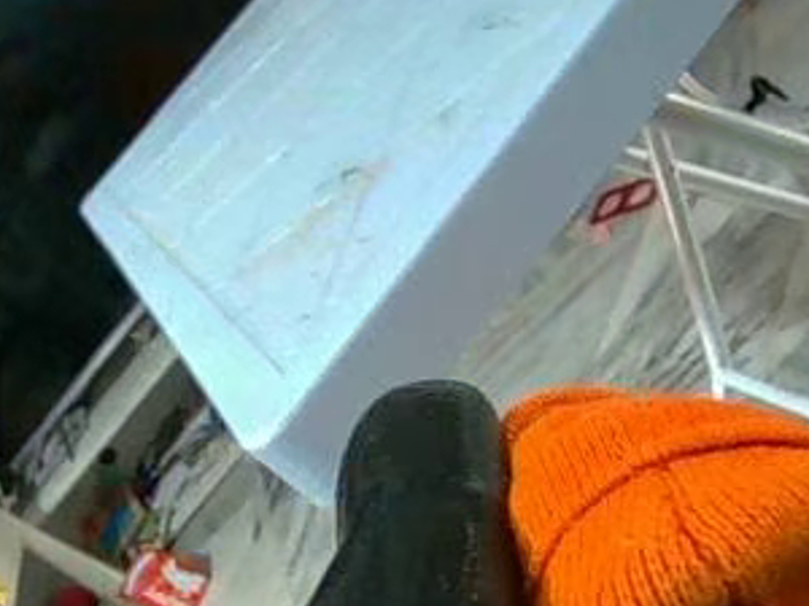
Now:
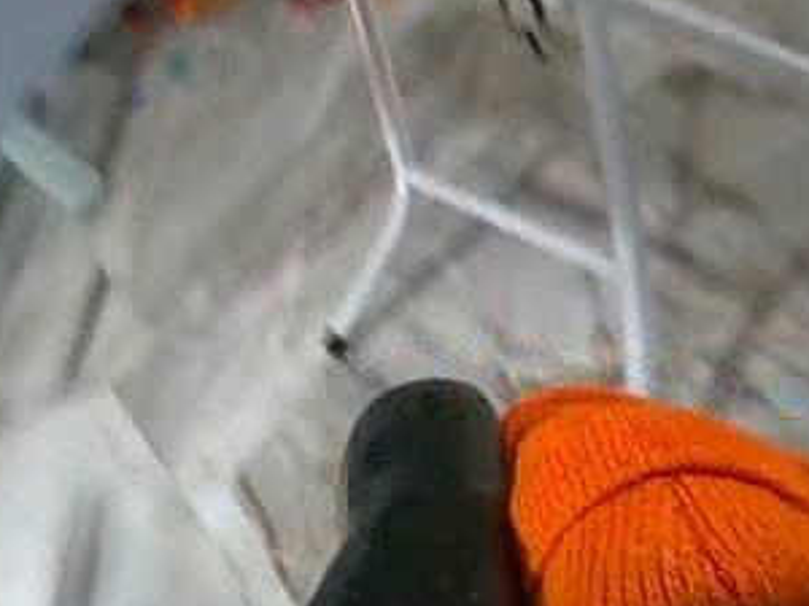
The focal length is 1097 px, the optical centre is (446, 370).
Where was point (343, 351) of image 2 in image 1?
hidden
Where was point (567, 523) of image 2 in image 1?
on the gripper
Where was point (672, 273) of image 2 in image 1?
out of view
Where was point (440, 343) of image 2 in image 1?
hidden
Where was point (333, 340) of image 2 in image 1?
hidden
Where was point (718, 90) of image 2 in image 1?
out of view
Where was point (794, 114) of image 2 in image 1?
out of view
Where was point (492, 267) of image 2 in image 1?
out of view
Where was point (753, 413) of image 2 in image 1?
out of view
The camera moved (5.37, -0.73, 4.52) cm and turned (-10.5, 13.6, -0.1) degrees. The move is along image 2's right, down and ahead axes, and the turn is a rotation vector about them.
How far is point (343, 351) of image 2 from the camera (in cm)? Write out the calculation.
Same point in image 1: hidden, so can't triangulate
Depth by eye ≈ 120.4 cm
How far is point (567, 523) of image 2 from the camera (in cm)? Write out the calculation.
Same point in image 1: it moves with the camera, so can't triangulate
Depth by eye ≈ 6.7 cm
